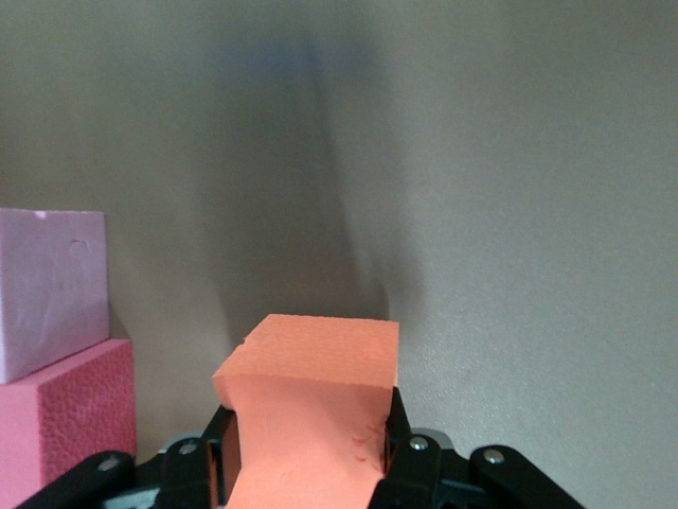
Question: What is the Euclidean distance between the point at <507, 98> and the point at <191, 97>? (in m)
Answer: Roughly 0.147 meters.

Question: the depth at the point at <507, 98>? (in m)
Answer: Roughly 0.183 meters.

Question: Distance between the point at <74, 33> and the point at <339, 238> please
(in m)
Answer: Roughly 0.162 meters.

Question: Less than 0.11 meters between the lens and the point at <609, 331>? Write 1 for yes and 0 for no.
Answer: 0

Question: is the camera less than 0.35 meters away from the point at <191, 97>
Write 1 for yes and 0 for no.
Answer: 1

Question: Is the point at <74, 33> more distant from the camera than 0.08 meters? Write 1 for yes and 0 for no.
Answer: 1

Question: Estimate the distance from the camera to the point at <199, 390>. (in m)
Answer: Roughly 0.205 meters.

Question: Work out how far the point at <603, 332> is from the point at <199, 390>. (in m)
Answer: Roughly 0.195 meters.

